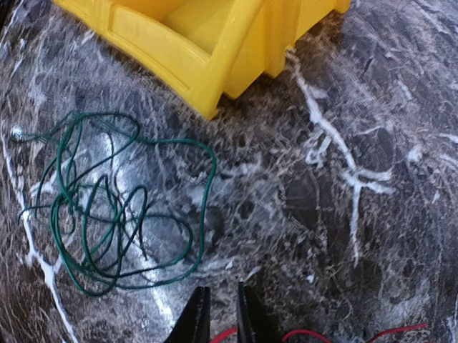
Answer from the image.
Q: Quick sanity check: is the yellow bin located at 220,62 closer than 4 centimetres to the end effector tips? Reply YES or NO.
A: NO.
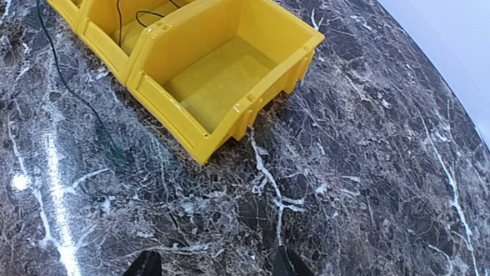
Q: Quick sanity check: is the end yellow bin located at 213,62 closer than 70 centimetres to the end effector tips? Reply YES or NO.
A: YES.
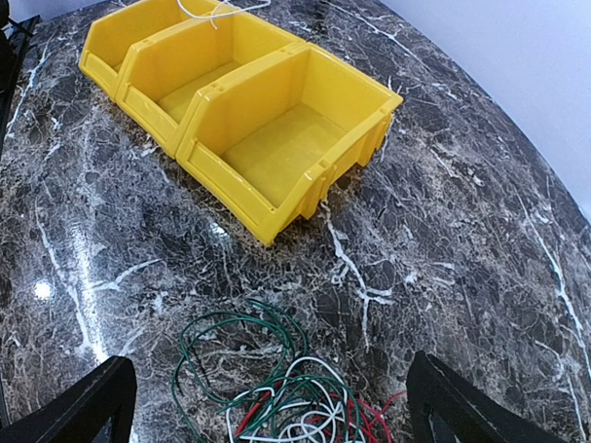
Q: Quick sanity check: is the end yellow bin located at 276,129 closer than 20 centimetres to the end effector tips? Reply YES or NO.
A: NO.
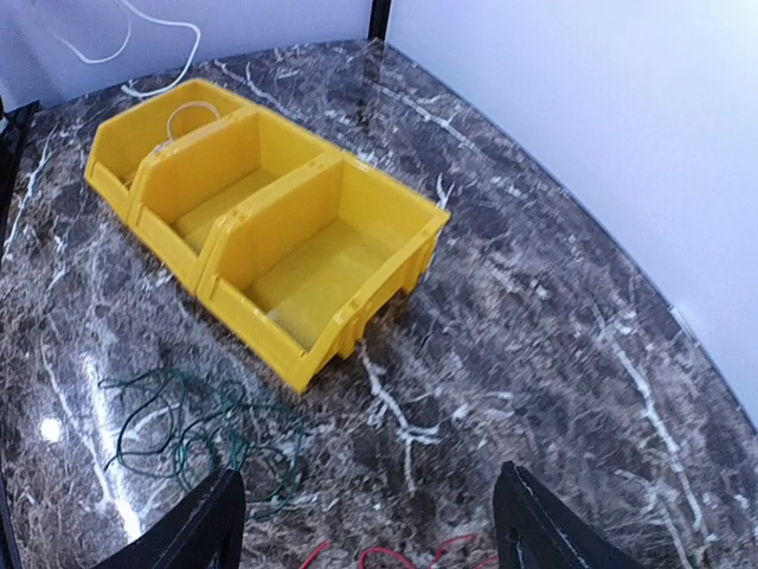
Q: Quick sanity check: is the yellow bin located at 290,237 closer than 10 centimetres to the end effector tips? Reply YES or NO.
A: NO.
